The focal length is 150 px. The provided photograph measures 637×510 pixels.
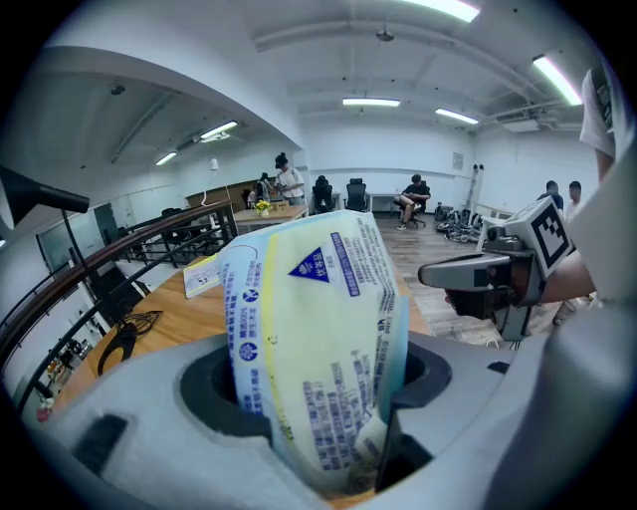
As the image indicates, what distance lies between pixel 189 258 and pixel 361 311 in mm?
3878

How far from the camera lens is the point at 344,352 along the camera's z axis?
0.189ft

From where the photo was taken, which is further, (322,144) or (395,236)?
(322,144)

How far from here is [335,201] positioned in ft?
14.380

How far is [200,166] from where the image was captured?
432.3 centimetres

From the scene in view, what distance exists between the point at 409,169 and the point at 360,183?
183.5 centimetres

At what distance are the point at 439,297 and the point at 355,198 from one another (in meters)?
3.061

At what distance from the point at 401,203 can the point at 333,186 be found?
79.67 inches

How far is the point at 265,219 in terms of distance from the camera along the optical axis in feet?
5.228

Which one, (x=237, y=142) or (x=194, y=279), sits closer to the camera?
(x=194, y=279)

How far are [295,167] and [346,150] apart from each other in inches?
62.63

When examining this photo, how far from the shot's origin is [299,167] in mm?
4097

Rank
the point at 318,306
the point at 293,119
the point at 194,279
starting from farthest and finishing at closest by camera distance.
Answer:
the point at 293,119
the point at 194,279
the point at 318,306

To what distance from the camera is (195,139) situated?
276.3 cm

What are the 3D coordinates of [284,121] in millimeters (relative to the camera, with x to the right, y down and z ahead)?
(-670, -2668, 2386)

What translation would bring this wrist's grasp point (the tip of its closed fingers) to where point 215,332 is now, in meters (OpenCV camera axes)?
(-0.269, 0.144, 0.207)

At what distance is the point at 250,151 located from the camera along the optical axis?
4.087 metres

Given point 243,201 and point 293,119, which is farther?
point 243,201

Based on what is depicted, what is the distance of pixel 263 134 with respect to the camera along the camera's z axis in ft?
12.533

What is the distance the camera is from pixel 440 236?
2722 mm

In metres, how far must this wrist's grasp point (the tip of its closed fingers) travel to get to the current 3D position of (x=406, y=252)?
2.587

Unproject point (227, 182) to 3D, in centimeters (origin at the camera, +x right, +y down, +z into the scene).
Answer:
(-320.5, -255.8, 459.3)

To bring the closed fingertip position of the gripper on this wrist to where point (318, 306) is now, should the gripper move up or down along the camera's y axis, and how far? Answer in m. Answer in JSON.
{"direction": "up", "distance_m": 0.031}

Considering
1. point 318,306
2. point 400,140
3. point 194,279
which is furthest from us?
point 400,140

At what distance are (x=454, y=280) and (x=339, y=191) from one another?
15.367 ft

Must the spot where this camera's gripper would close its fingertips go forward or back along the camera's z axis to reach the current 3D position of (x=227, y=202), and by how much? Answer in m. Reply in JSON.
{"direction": "forward", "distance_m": 1.261}

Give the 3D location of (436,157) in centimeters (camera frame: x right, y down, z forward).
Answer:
(363.8, -297.7, 344.1)
